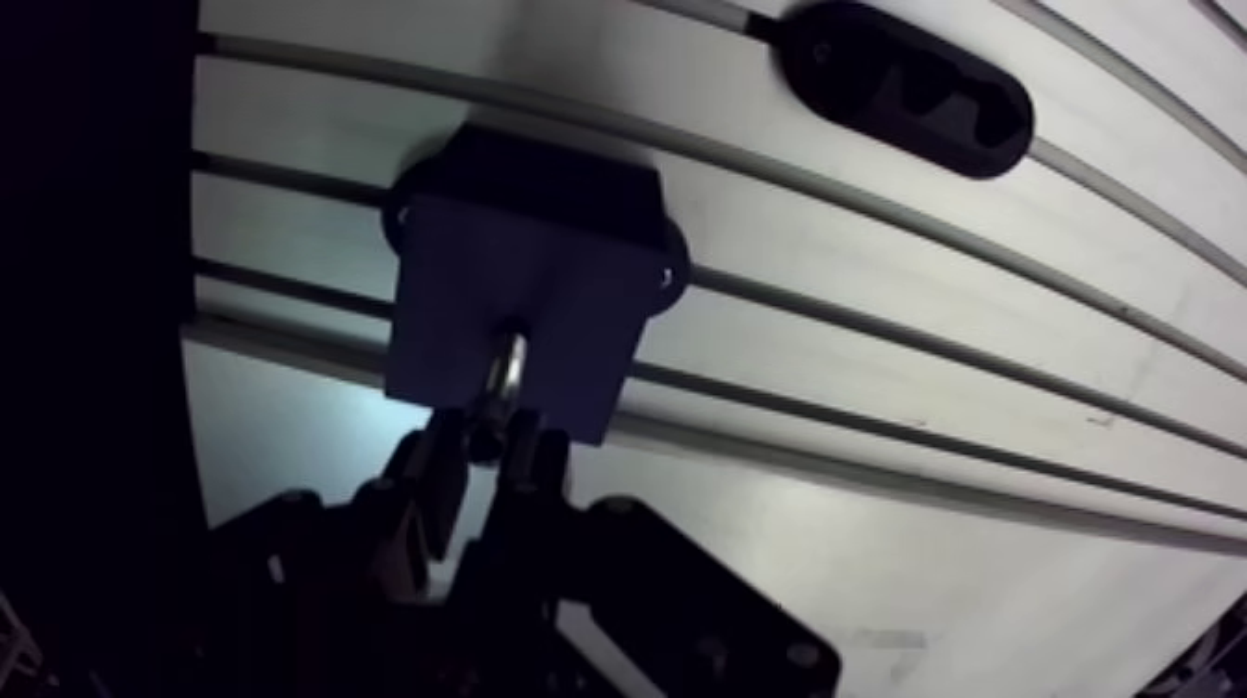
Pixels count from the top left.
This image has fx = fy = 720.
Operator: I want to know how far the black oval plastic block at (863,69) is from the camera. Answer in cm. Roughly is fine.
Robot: 21 cm
